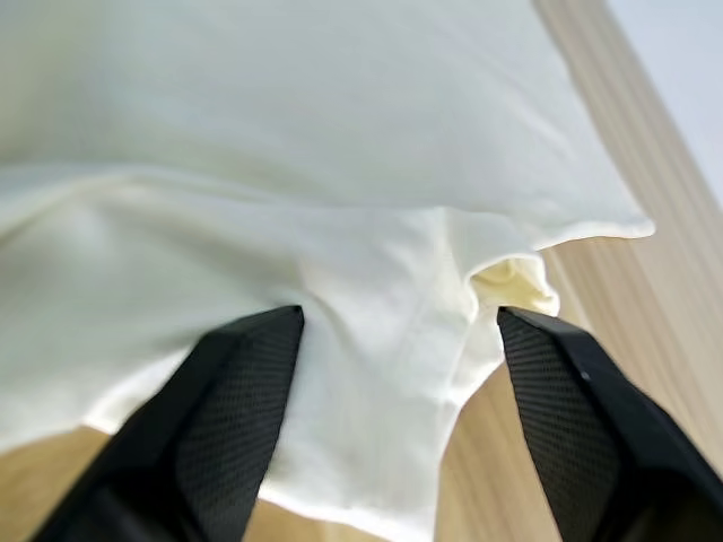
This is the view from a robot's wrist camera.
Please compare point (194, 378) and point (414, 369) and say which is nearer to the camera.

point (194, 378)

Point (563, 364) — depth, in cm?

about 6.5 centimeters

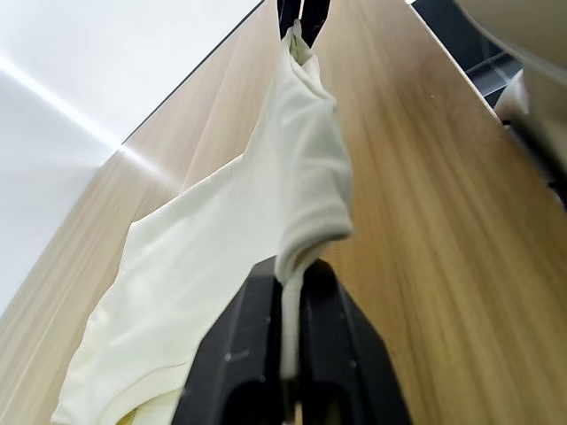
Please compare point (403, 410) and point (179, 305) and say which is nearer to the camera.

point (403, 410)

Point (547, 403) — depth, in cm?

about 8.8 centimeters

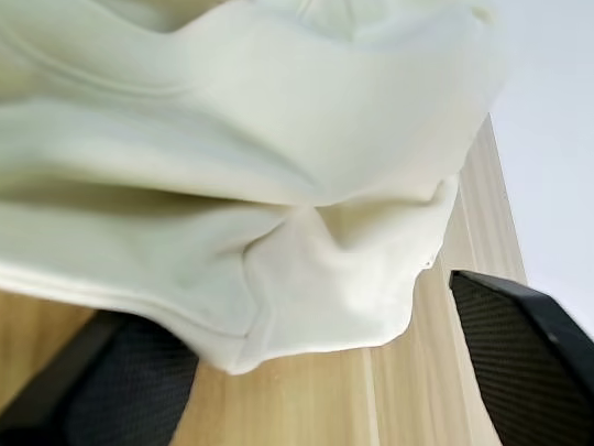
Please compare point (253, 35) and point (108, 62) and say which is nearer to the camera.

point (108, 62)

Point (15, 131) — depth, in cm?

about 8.6 centimeters

